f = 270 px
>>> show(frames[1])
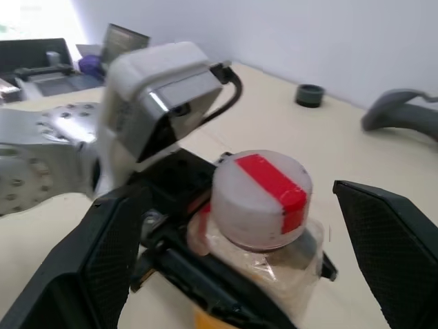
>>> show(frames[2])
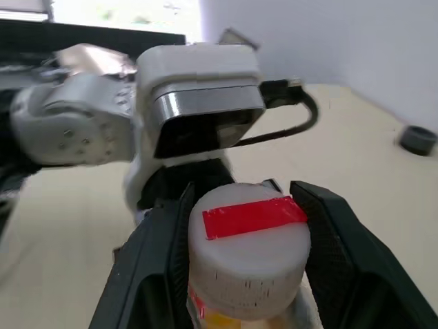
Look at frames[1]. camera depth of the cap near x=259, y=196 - 98 millimeters
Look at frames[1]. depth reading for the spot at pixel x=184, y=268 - 123 millimeters
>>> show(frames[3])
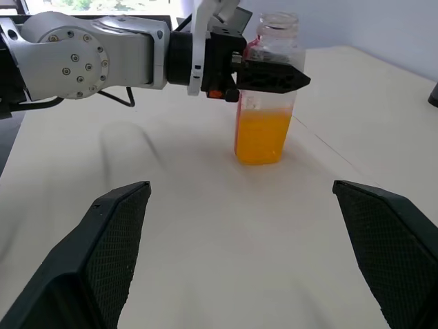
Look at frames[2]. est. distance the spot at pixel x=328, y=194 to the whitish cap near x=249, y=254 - 31 millimeters
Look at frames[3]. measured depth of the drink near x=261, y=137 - 309 millimeters
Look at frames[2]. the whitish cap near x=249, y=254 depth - 77 millimeters
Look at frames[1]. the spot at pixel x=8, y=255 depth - 268 millimeters
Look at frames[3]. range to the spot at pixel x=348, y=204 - 95 millimeters
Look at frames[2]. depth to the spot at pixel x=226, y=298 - 79 millimeters
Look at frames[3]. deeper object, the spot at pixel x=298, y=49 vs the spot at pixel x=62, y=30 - the spot at pixel x=298, y=49
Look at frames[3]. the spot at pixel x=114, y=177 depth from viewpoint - 294 millimeters
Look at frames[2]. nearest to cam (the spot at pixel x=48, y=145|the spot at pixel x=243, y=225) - the spot at pixel x=243, y=225
